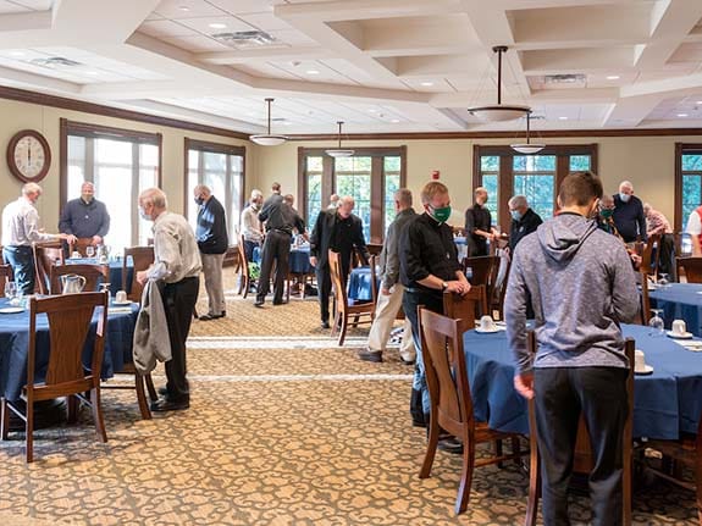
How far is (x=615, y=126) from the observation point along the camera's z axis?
49.4 feet

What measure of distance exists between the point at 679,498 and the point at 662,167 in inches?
535

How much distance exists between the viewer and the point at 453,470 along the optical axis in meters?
4.11

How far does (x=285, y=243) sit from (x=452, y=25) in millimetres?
4067

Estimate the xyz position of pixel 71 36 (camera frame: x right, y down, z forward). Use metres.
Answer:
(-2.44, -1.98, 6.73)

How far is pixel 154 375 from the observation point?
251 inches

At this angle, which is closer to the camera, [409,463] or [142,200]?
[409,463]

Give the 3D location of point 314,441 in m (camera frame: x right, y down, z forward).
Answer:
(-0.22, 1.09, 4.67)

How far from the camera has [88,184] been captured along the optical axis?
1007cm

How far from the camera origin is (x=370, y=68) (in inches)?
343

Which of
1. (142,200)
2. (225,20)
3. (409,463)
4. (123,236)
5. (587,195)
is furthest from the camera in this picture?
(123,236)

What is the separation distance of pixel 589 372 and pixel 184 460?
2.55 meters

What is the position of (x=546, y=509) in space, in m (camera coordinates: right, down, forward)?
(0.74, 0.93, 2.88)

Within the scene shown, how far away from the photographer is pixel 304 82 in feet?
33.4

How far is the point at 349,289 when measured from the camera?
7.93 m

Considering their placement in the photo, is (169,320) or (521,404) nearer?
(521,404)

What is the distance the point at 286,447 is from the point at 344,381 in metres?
1.65

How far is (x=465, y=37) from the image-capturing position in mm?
7459

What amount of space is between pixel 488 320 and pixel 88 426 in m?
2.66

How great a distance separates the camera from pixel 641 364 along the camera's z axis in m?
3.29

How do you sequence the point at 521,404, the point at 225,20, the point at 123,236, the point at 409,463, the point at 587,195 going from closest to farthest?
the point at 587,195 < the point at 521,404 < the point at 409,463 < the point at 225,20 < the point at 123,236

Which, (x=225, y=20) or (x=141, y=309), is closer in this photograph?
(x=141, y=309)

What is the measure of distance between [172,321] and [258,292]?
5.06 meters
